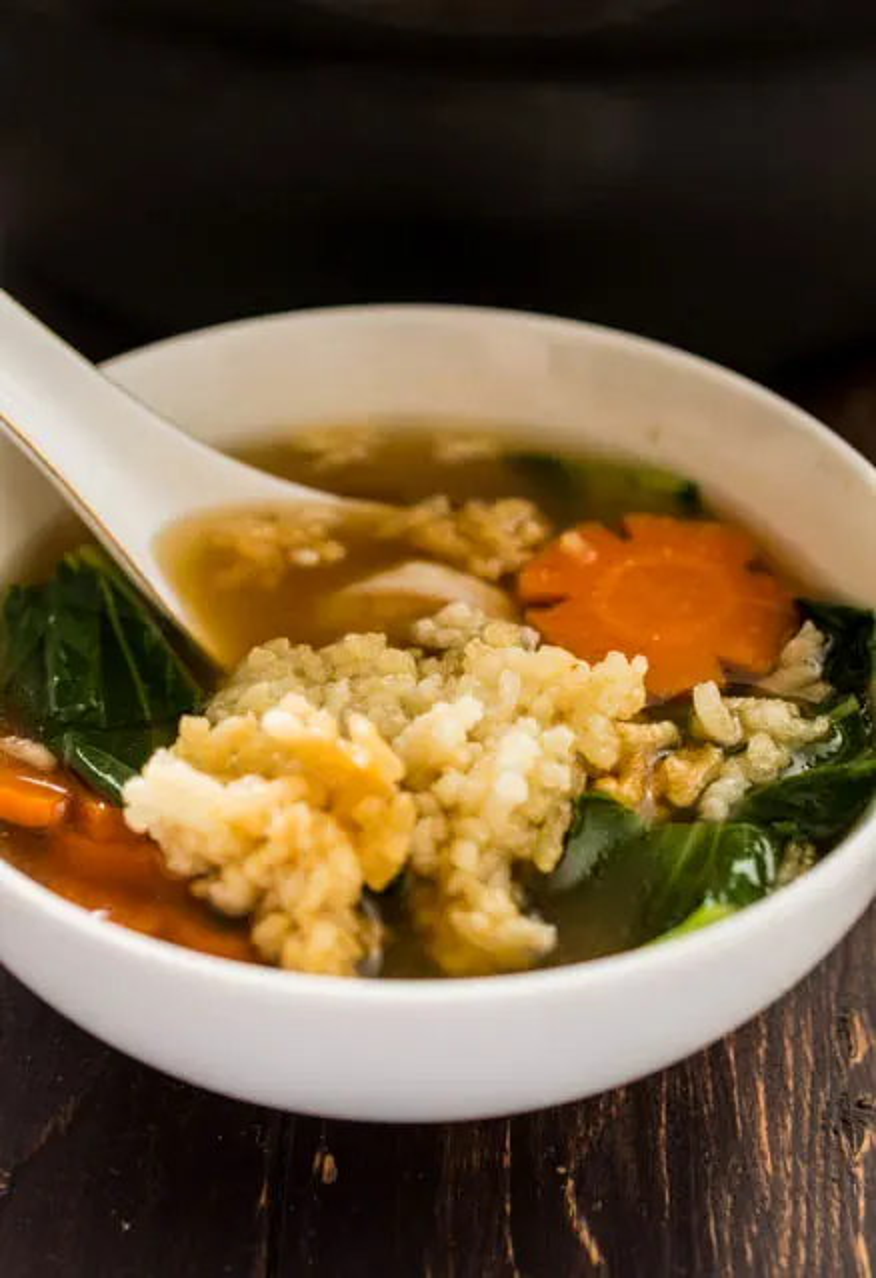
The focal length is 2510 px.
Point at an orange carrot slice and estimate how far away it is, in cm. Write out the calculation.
Pixel: (661, 599)
Opposite edges: (519, 577), (795, 619)
Size in the image = √((795 − 519)² + (619 − 577)²) = 279 px
Actual size ≈ 3.6 cm
Distance = focal length × actual size / size in the image = 2510 × 3.6 / 279 = 32.4 cm
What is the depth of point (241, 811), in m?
0.263
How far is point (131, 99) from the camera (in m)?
0.331
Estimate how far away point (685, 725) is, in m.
0.306
